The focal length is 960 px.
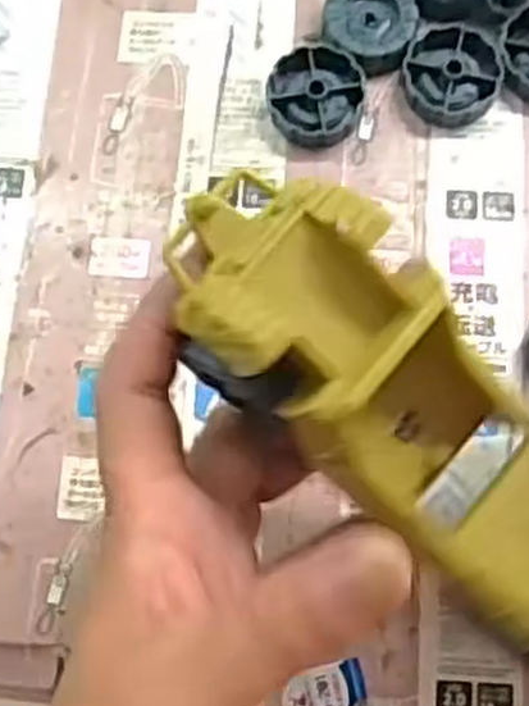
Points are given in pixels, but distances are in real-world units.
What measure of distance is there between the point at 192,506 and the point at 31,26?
0.256 meters

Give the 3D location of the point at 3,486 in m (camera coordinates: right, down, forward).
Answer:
(-0.098, 0.050, 0.362)

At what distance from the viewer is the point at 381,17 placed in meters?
0.404

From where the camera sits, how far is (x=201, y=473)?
281mm

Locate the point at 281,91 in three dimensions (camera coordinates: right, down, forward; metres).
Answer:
(0.007, -0.104, 0.396)

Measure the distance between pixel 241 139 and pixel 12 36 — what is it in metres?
0.109

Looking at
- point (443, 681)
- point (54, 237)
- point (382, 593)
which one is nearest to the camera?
point (382, 593)

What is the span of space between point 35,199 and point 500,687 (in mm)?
260

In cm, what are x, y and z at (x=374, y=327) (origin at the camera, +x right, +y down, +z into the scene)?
(2.9, -0.6, 25.3)

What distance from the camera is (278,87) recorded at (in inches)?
15.62

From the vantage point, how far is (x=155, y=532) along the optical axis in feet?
0.800

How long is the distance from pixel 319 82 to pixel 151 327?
6.83 inches

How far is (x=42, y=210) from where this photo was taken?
0.395 m

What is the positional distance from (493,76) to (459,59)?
1.5 centimetres

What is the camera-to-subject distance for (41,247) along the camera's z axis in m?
0.390

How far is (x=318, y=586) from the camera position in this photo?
0.211 meters

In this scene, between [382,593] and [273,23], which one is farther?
[273,23]

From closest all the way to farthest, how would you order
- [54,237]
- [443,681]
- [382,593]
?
1. [382,593]
2. [443,681]
3. [54,237]

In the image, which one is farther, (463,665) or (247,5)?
(247,5)

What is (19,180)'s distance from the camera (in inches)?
15.78

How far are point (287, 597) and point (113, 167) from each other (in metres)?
0.236

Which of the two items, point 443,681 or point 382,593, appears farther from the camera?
point 443,681

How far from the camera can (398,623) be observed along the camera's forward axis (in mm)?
341
